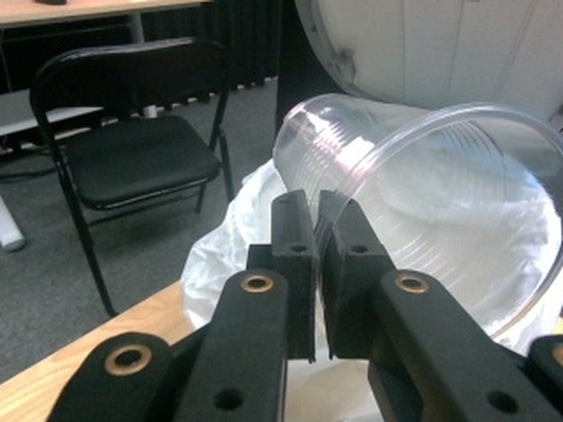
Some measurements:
Input: At what distance from the camera does the spot at x=423, y=29 appear? Round it.
Output: It's about 23 cm away.
Input: Compute the depth of the spot at x=307, y=245 in camera coordinates. Round it.
Output: 8 cm, roughly.
Input: Depth reading at the spot at x=474, y=74? Round it.
Output: I'd say 25 cm.
Input: Note to self: check how much farther the spot at x=190, y=167 is from the camera than the spot at x=34, y=95. Round it.
Output: I'd say 32 cm.
Input: What's the camera depth reading for the spot at x=76, y=301? Round it.
Output: About 119 cm from the camera.
